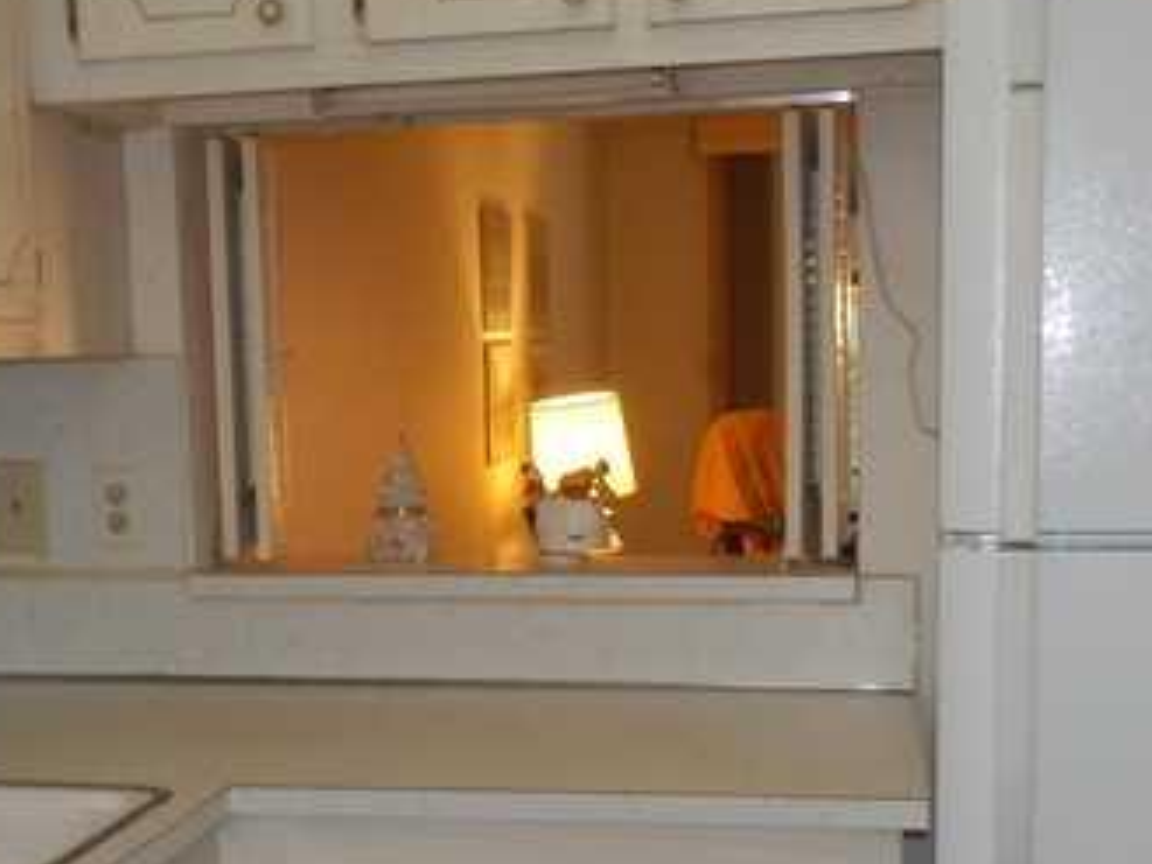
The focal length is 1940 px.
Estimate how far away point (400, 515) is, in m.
2.689
